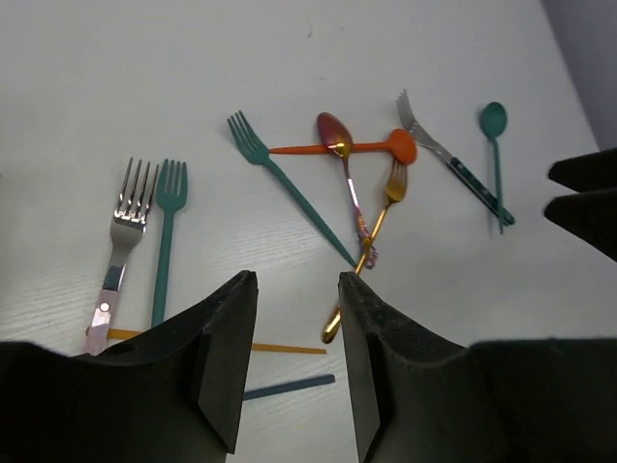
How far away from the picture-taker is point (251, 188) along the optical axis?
33.7 centimetres

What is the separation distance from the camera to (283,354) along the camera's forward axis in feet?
1.04

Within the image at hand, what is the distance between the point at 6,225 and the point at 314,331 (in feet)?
0.80

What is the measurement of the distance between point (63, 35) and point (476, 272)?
45.1 cm

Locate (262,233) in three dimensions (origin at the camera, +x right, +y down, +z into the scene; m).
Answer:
(-0.040, 0.002, 0.332)

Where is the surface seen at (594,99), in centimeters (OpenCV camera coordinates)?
(47.4, -21.9, 62.1)

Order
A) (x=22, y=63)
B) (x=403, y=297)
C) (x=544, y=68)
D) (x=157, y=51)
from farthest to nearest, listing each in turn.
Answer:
1. (x=544, y=68)
2. (x=403, y=297)
3. (x=157, y=51)
4. (x=22, y=63)

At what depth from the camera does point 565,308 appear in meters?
0.47

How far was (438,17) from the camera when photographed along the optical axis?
0.49 metres

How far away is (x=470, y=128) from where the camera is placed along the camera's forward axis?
472 millimetres

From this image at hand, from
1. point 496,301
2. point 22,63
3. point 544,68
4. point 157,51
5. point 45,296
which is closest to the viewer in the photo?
point 45,296

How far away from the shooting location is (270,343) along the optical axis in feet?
1.03

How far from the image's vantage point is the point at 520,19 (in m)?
0.57

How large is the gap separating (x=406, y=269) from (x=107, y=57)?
12.99 inches

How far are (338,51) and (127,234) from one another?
28.9 centimetres

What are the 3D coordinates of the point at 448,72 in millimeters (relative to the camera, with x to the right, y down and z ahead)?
(178, -202, 479)

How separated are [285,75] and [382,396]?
1.193 ft

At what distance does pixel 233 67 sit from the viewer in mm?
357

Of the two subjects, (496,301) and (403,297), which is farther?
(496,301)

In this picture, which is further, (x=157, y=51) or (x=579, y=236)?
(x=157, y=51)

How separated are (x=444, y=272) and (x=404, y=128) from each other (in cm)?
16.6

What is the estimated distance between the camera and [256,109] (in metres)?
0.36
